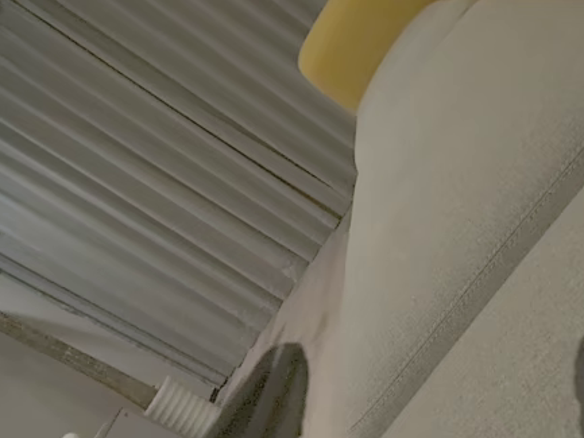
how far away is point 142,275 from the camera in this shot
13.5 ft
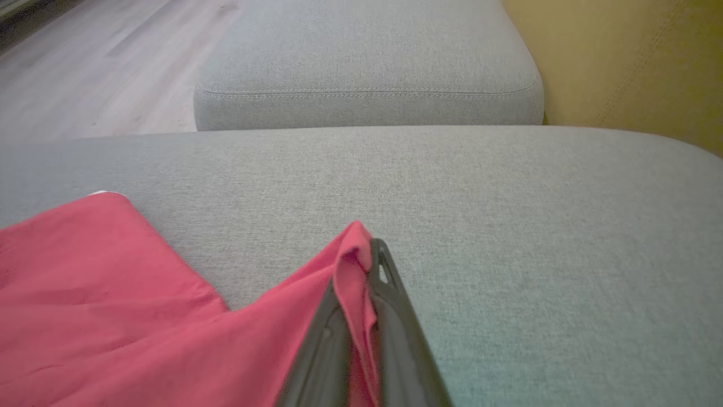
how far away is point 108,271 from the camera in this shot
0.5 ft
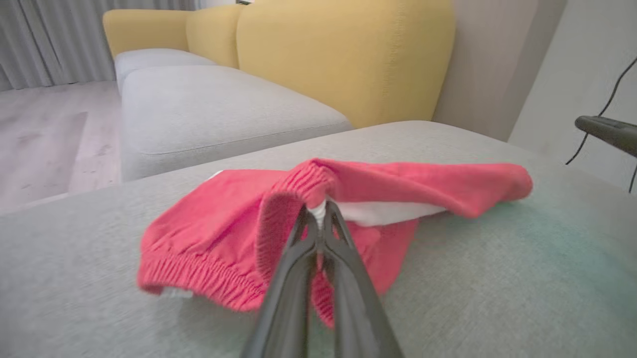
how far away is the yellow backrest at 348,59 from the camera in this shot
2.4 ft
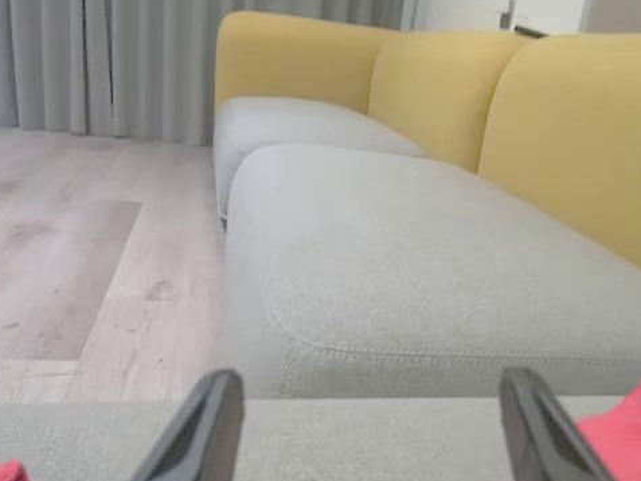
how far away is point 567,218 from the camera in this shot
4.0 ft
